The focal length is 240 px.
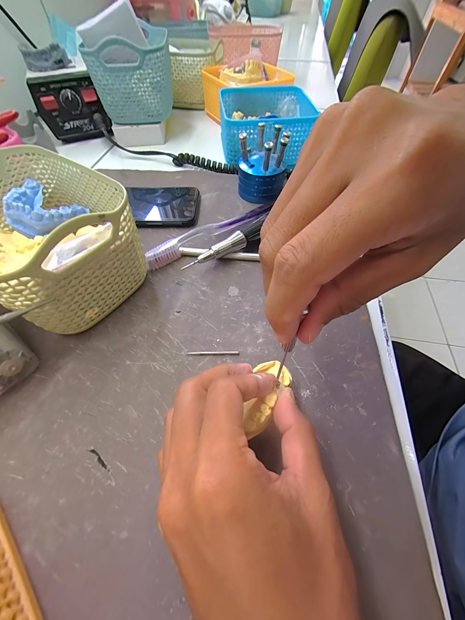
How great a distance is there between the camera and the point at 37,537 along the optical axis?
5.23 inches

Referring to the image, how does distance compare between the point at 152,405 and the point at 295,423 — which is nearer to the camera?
the point at 295,423

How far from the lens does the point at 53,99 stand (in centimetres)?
36.0

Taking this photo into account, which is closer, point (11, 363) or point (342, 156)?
point (342, 156)

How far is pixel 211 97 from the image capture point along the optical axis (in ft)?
1.421

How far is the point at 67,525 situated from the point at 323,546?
140mm

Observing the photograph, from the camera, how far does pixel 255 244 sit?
0.244 m

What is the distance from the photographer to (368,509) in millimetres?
138

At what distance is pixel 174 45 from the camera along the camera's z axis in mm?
492

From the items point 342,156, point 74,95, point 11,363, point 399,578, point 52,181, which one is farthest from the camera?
point 74,95

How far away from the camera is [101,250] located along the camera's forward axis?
0.545 feet

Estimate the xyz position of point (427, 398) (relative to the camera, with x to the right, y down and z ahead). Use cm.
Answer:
(31.1, 14.1, 37.7)

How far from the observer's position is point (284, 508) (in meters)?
0.093

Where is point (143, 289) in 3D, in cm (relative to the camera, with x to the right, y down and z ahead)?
(-8.7, -2.0, 23.1)

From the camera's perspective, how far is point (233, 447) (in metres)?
0.097

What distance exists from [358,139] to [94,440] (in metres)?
0.210

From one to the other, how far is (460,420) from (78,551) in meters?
0.488

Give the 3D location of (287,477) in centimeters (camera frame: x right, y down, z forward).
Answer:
(2.6, 7.8, 11.1)

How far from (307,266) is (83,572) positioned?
190 mm

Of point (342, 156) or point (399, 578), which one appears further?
point (399, 578)

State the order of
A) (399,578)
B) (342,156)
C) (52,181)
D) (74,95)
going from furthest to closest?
(74,95) > (52,181) > (399,578) > (342,156)

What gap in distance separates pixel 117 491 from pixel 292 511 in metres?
0.109

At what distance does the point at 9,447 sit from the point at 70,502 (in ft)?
0.195
